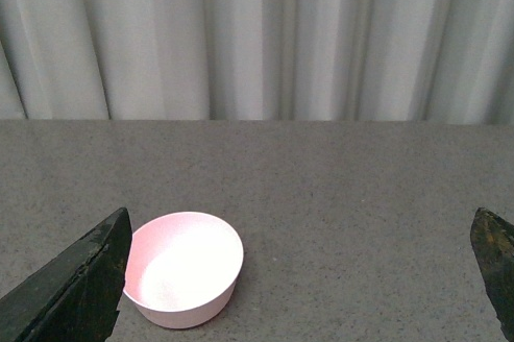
The along-axis distance from the fingertips to the bowl located at 186,255 works out to 10 inches.
In tool coordinates, the vertical delta from the gripper's pointing axis to the bowl located at 186,255 is 11 inches down.
With respect to the gripper tips, the lateral displacement of the bowl located at 186,255 is 4 inches left.
